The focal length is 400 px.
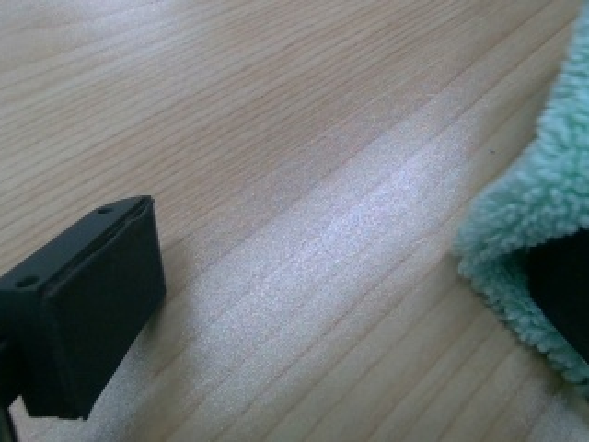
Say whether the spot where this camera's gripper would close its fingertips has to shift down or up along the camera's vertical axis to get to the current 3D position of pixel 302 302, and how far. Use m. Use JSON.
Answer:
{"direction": "down", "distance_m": 0.024}

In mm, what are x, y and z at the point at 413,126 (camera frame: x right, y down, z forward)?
(35, -28, 117)

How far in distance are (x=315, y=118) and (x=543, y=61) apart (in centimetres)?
8.0

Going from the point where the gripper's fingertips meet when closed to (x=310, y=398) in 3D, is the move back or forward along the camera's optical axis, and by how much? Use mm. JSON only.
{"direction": "back", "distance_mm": 19}

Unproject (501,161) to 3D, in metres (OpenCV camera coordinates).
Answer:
(0.060, -0.017, 0.111)

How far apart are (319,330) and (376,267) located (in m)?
0.02

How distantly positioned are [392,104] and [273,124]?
0.121 feet

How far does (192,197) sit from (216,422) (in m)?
0.06

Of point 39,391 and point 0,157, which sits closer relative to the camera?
point 39,391

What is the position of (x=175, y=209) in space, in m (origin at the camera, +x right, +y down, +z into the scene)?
(-0.031, -0.003, 0.108)

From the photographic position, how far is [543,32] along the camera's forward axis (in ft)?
0.43

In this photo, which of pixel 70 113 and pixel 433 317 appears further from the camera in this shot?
pixel 70 113

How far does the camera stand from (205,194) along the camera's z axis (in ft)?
0.36

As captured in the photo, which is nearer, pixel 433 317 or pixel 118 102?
pixel 433 317

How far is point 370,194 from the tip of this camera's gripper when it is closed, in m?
0.01

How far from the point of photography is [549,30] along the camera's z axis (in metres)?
0.13

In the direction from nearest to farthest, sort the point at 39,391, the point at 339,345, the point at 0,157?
the point at 39,391 → the point at 339,345 → the point at 0,157

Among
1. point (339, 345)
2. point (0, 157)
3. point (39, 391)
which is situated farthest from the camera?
point (0, 157)

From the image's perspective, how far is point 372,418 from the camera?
3.38 inches

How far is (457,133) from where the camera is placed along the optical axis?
115 millimetres

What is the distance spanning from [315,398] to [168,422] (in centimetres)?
3.2

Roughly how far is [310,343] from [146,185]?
0.06 metres

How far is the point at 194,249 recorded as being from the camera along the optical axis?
0.10 metres

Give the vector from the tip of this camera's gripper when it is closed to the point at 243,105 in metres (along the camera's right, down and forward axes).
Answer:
(-0.026, -0.030, 0.014)

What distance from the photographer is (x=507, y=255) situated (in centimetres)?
8.6

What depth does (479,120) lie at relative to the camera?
11.7 cm

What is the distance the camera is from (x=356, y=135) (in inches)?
4.56
